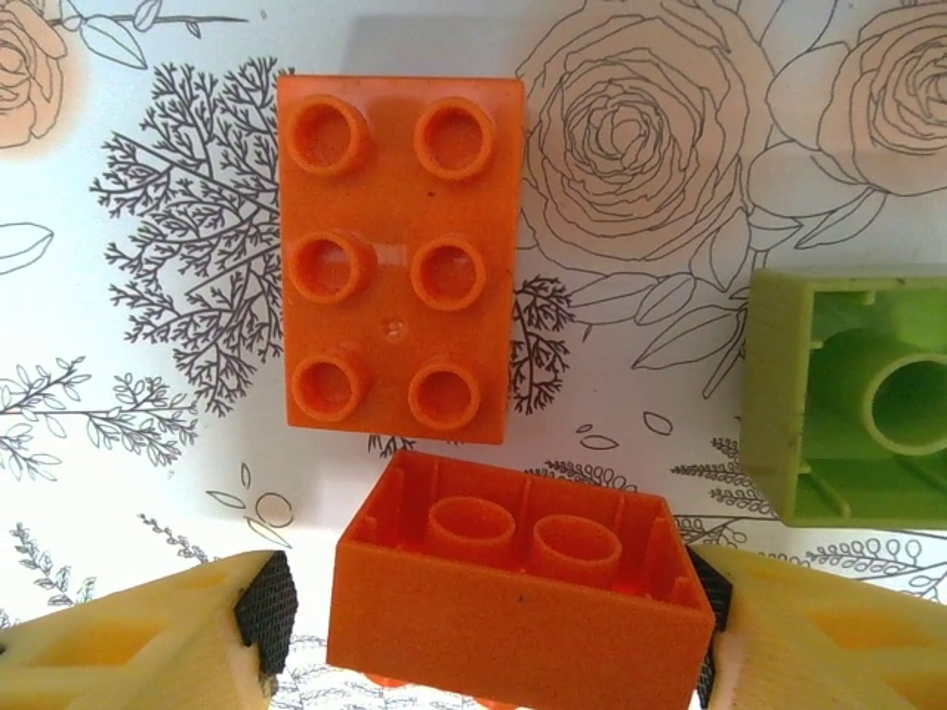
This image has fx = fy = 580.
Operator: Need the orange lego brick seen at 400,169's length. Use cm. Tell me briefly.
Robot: Looks like 4.6 cm.
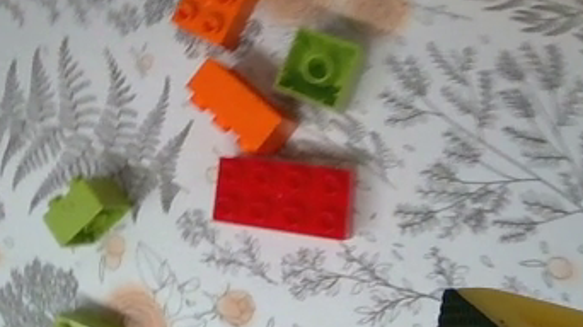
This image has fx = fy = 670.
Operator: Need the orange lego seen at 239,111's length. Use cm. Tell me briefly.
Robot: Looks like 5.3 cm.
